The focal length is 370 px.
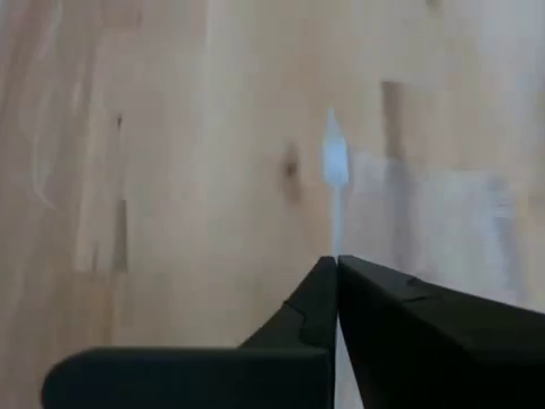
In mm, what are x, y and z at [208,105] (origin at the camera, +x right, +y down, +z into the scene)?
(-28, -44, 163)

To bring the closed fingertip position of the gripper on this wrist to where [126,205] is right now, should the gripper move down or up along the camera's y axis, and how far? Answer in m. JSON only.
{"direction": "up", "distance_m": 0.019}

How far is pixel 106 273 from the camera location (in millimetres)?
141

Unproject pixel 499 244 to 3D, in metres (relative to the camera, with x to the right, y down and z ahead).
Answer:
(0.124, 0.022, 0.191)

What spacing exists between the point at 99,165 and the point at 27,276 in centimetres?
4.6

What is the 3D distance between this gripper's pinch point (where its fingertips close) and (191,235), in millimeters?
67

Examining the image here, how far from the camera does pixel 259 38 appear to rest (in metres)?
0.176

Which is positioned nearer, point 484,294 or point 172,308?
point 172,308

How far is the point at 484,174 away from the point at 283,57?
0.128 m

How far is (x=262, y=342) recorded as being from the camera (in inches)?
2.38

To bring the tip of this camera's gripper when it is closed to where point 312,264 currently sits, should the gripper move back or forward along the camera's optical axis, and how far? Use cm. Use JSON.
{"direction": "forward", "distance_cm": 5.4}

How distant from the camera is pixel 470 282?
0.181m

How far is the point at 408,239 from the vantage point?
0.177 metres

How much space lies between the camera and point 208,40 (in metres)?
0.169

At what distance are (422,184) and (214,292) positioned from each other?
0.117 metres

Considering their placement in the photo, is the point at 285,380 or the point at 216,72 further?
the point at 216,72

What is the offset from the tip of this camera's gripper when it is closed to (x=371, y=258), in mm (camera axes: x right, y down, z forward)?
(28, 6, 62)

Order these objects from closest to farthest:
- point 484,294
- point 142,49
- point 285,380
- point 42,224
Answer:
point 285,380
point 42,224
point 142,49
point 484,294

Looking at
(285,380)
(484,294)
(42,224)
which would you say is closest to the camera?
(285,380)

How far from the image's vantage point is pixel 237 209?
15.8 centimetres

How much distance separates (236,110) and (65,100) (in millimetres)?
67

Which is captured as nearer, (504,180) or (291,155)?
(291,155)

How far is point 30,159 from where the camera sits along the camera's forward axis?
0.142m

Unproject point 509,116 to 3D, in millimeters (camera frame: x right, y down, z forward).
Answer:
(144, -53, 211)

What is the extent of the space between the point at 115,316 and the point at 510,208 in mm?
205

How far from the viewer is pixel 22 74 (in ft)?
0.481

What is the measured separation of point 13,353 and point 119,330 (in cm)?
3.3
